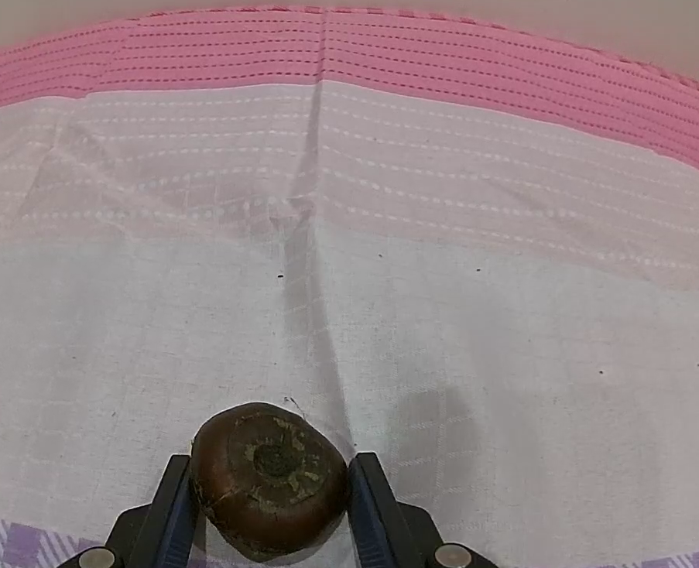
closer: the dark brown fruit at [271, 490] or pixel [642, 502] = dark brown fruit at [271, 490]
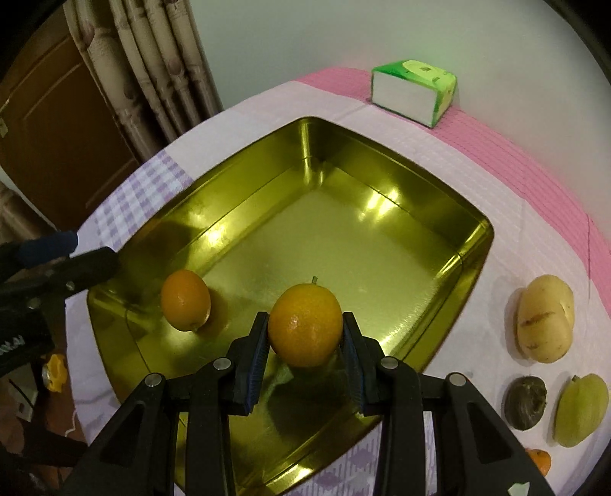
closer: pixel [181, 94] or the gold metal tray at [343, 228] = gold metal tray at [343, 228]
